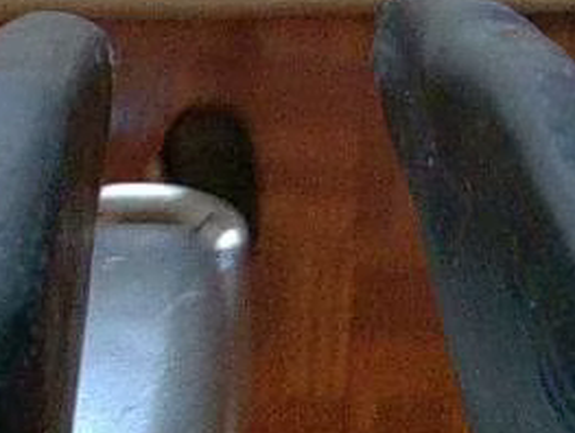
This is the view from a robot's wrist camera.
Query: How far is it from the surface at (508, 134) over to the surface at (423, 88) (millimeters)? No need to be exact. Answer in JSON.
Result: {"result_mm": 16}
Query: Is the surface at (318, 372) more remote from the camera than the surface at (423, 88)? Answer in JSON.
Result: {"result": true}
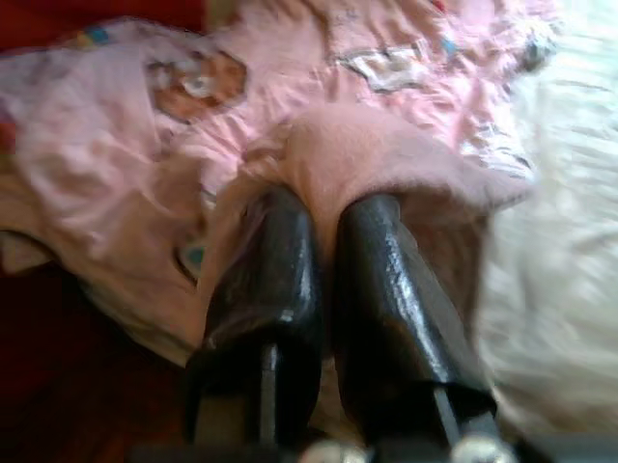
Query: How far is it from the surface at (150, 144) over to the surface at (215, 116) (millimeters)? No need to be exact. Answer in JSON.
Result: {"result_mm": 98}
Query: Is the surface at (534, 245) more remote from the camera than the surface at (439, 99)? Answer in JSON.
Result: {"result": false}
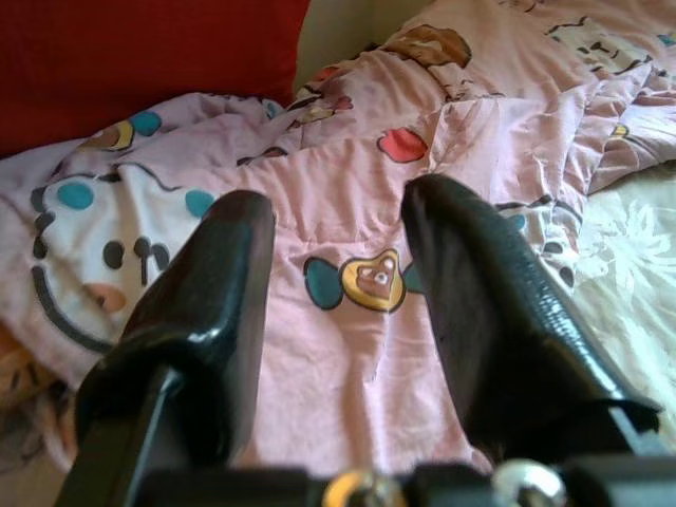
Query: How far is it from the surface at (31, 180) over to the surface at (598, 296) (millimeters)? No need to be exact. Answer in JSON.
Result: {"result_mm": 579}
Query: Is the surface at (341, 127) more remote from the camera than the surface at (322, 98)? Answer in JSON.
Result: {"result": false}
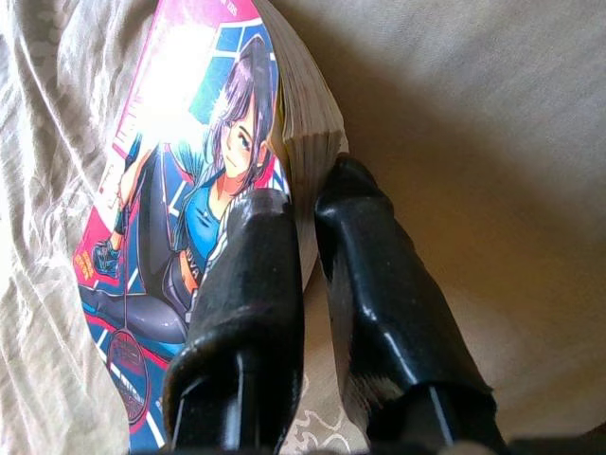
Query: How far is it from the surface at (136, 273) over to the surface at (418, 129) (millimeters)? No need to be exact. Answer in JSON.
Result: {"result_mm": 156}
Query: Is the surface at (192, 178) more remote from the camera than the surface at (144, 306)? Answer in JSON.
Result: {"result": false}
